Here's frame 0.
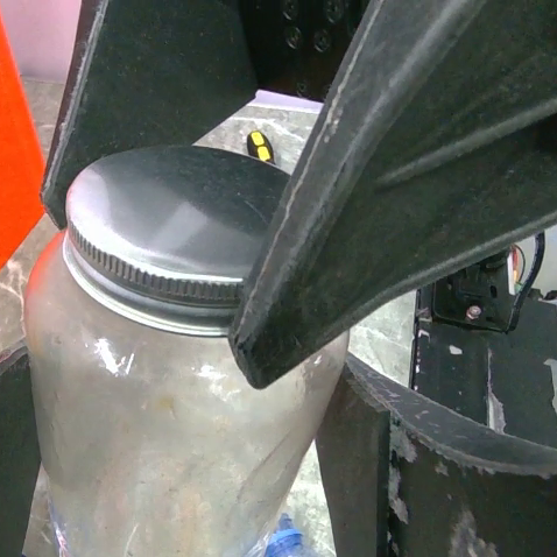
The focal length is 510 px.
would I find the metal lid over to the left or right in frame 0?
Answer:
Left.
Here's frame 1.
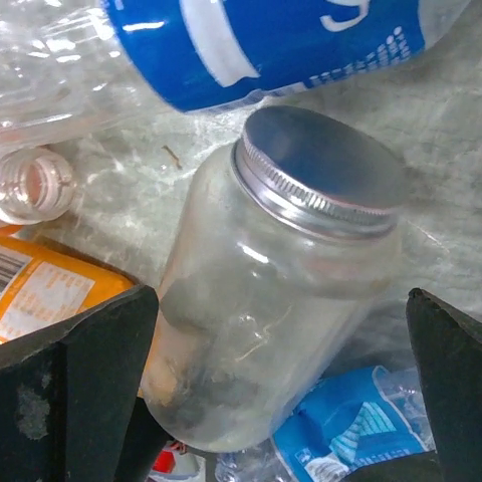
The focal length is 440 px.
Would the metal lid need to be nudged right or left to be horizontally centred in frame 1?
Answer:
Left.
